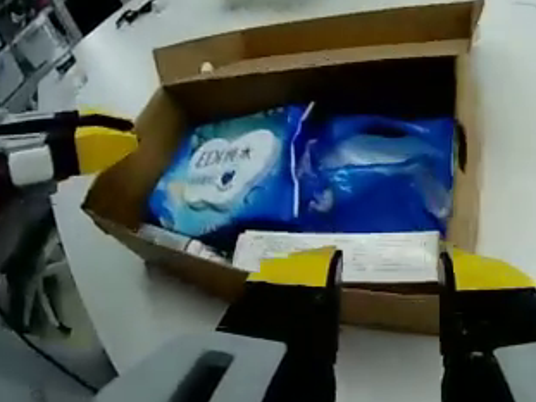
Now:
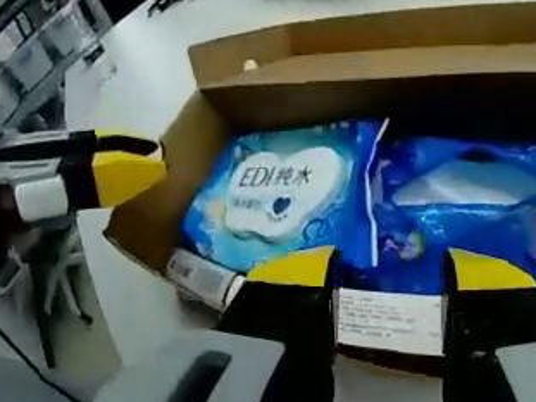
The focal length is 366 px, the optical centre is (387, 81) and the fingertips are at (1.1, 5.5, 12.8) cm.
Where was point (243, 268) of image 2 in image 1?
[197, 233]
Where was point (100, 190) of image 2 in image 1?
[81, 159]
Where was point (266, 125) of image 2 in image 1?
[218, 115]
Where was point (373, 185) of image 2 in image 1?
[301, 157]
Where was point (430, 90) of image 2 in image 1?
[348, 78]
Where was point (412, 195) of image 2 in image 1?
[328, 161]
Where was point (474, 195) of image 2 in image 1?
[375, 158]
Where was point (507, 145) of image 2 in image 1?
[409, 120]
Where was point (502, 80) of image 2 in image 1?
[401, 65]
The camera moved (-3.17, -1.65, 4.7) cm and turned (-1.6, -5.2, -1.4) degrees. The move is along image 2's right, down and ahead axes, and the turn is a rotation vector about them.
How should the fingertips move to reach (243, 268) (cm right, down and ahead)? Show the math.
Match in image 1: (197, 233)
Lens distortion: noticeable, but triangulation still works here
Without the rotation = (197, 233) rotated by (1.6, 5.2, 1.4) degrees = (236, 211)
Shift in y = 211 - 268 = -57 px
Pixels from centre = 211 - 81 = 130 px
Depth = (focal length * move down - pixels from centre * move ahead) / shift = (366 * (-1.65) - 130 * 4.7) / (-57) = (-603.9 - 611) / (-57) = -1214.9 / (-57) = 21.3 cm
Right of the camera: about -9.8 cm
Down from the camera: about 12.7 cm
Offset = (right, down, depth) - fingertips = (-9.8, 12.7, 21.3) - (1.1, 5.5, 12.8) = (-10.9, 7.2, 8.5) cm
Between the fingers? no
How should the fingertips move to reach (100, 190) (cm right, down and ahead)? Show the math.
Match in image 1: (81, 159)
Lens distortion: too large to triangulate
Estimated depth: about 14.6 cm
Right of the camera: about -15.4 cm
Down from the camera: about 5.9 cm
Offset = (right, down, depth) - fingertips = (-15.4, 5.9, 14.6) - (1.1, 5.5, 12.8) = (-16.5, 0.4, 1.8) cm
Between the fingers? no
